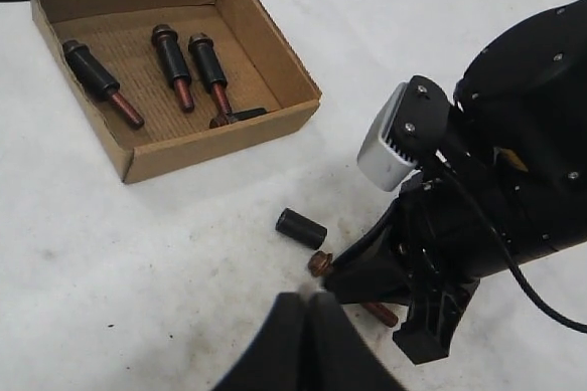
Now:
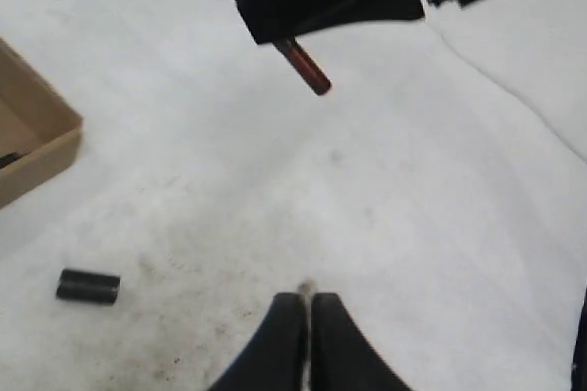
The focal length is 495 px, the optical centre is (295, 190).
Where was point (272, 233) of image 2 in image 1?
hidden
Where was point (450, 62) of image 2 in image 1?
out of view
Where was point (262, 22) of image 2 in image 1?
moved
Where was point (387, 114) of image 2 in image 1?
hidden
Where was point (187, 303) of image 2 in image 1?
hidden
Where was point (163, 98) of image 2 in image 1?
[373, 95]
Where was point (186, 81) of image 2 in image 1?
[393, 87]
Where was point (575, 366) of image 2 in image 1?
out of view
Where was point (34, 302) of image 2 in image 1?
[258, 227]
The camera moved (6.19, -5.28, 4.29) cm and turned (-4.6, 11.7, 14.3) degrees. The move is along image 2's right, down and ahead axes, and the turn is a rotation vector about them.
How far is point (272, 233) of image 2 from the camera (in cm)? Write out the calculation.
Match in image 1: hidden, so can't triangulate
Estimated depth ≈ 39.5 cm
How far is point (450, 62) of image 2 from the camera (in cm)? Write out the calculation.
Match in image 1: out of view, so can't triangulate
Estimated depth ≈ 65.5 cm
